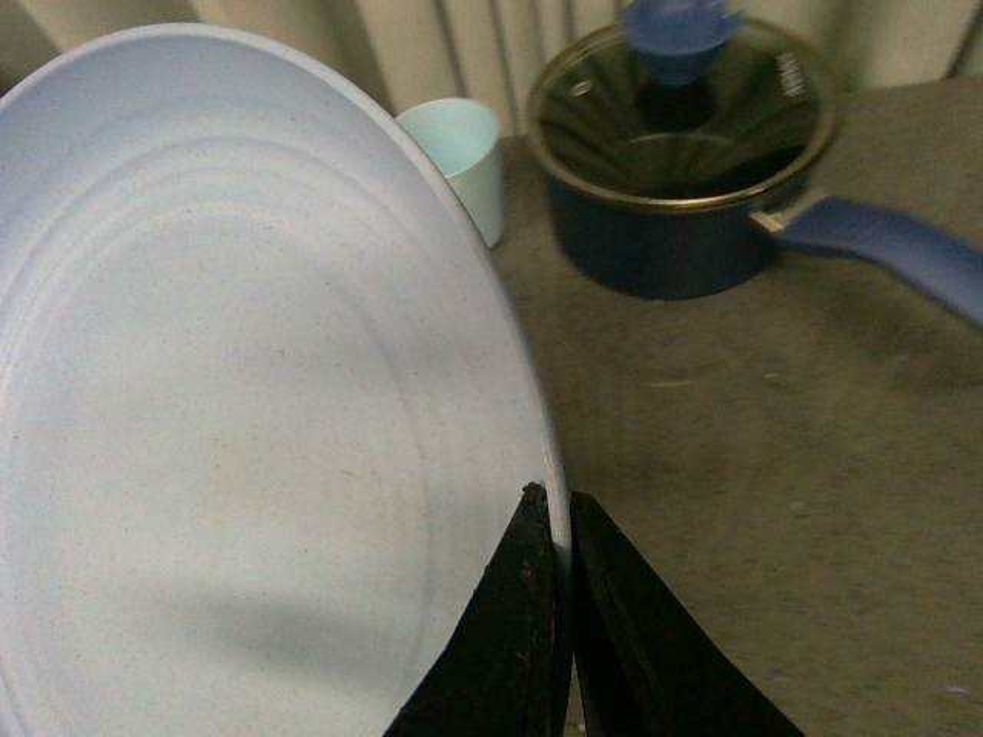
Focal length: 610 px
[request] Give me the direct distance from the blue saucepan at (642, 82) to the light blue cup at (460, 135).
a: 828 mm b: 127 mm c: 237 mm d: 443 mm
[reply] b
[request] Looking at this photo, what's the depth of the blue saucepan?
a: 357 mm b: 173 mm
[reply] a
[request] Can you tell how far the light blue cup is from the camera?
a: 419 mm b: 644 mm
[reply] a
